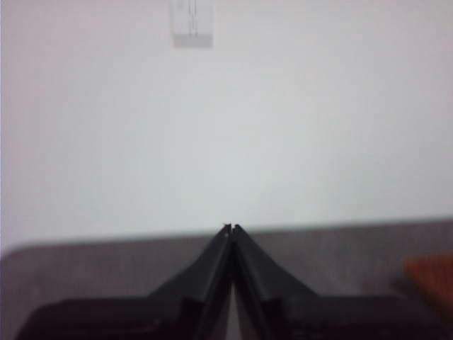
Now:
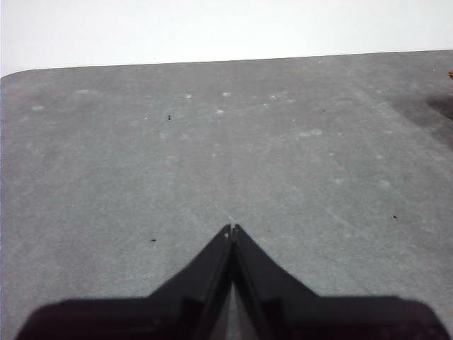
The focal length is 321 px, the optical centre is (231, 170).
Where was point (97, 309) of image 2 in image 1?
on the gripper
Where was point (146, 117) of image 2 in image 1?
hidden
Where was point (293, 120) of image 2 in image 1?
hidden
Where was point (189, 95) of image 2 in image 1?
hidden
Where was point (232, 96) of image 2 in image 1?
hidden
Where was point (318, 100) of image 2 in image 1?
hidden
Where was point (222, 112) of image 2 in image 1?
hidden
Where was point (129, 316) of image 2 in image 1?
on the gripper
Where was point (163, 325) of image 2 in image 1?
on the gripper
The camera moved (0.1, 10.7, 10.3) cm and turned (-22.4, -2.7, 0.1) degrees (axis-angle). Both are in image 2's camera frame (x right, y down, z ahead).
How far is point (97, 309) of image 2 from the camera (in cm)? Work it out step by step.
Match in image 1: it moves with the camera, so can't triangulate
Depth by eye ≈ 5.5 cm
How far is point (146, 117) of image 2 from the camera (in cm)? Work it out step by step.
Match in image 1: hidden, so can't triangulate
Depth by eye ≈ 47.7 cm
